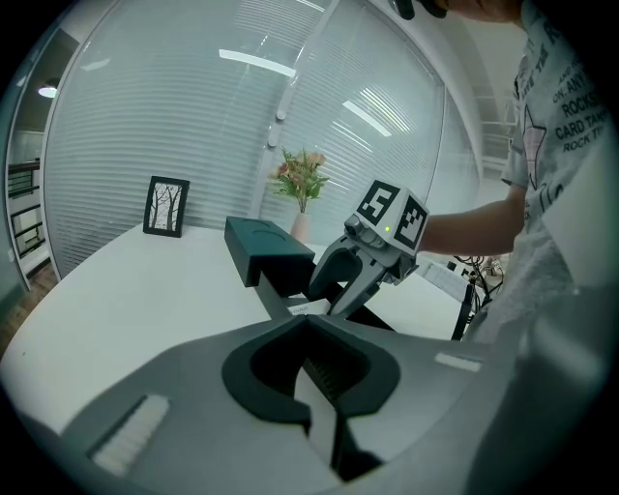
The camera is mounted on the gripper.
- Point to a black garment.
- Can't see any black garment
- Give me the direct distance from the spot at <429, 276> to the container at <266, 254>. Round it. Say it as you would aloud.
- One hundred thirty-eight centimetres
